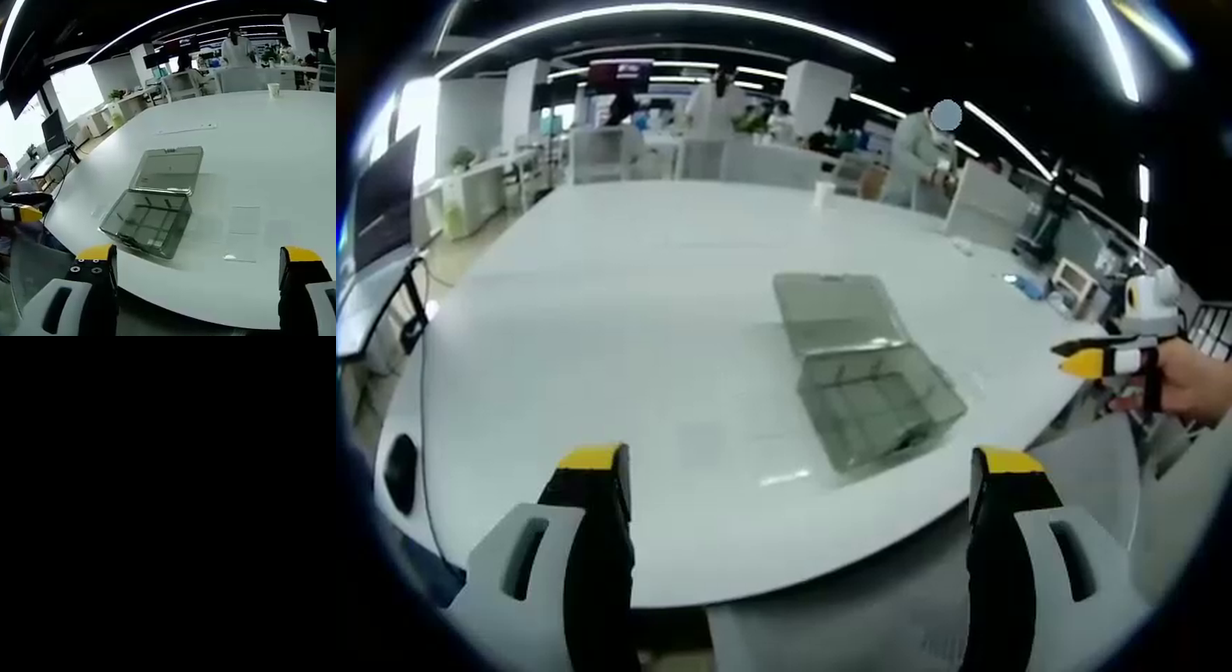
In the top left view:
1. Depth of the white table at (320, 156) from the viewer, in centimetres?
28.4
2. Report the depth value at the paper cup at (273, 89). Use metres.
0.685
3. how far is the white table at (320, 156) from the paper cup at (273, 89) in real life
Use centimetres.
59.2
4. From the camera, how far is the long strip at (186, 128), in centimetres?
69.2
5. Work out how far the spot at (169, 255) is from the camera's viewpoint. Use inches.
9.5
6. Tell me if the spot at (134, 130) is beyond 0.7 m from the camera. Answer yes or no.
Yes.
